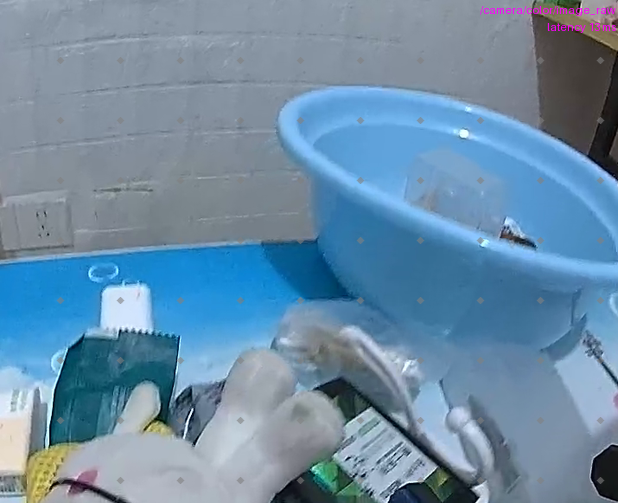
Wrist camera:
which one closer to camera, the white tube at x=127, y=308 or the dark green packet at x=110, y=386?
the dark green packet
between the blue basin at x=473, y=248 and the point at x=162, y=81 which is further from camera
the point at x=162, y=81
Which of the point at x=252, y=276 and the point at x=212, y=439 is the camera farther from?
the point at x=252, y=276
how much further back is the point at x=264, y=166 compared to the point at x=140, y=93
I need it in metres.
0.133m
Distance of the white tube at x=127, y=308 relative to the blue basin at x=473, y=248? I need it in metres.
0.158m
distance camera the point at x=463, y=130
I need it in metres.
0.422m
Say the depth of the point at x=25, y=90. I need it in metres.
0.634m
